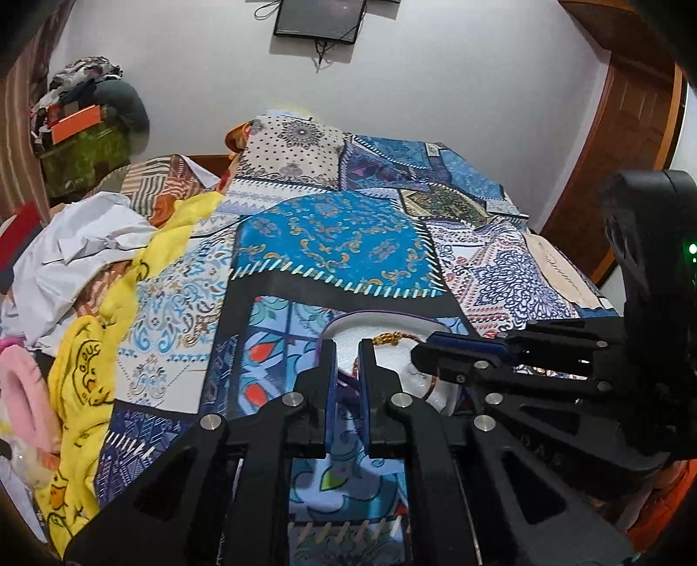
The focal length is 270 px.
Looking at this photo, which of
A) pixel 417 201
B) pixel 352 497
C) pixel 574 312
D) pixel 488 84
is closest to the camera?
pixel 352 497

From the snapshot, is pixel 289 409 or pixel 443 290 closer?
pixel 289 409

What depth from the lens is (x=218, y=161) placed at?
0.759m

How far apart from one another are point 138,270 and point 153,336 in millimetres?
161

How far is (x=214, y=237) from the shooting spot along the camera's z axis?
252mm

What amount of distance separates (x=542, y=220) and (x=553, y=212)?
0.164m

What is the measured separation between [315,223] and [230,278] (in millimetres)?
116

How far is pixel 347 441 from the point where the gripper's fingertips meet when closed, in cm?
6.6

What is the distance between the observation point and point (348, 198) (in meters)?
0.404

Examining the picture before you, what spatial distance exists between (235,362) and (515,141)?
1.992 meters

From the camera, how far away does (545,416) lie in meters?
0.068

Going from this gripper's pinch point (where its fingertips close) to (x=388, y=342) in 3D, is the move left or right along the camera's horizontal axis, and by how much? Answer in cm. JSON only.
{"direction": "right", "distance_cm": 2.8}

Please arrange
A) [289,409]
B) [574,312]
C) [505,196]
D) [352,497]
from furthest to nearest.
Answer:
[505,196] → [574,312] → [352,497] → [289,409]

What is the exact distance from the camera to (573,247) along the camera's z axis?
4.764ft

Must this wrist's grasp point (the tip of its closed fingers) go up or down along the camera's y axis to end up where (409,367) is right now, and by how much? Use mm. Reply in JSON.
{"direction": "down", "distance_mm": 23}

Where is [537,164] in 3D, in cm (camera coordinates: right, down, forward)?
(141.8, -87.7, 151.6)

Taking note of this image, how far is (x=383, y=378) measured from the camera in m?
0.093

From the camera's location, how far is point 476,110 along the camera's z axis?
1.245m

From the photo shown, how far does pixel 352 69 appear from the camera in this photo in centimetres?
105.5

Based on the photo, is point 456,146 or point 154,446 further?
point 456,146

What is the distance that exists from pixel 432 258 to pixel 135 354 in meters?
0.333

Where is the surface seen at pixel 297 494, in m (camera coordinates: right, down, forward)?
(-0.029, 0.118, 0.111)

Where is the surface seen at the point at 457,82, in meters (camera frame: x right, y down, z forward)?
(0.611, -1.127, 1.121)

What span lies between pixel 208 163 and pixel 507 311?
0.937 m

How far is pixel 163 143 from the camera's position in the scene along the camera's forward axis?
111.8cm

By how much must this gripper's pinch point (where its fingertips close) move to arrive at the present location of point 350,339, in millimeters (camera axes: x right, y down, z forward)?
(1, 5, 48)
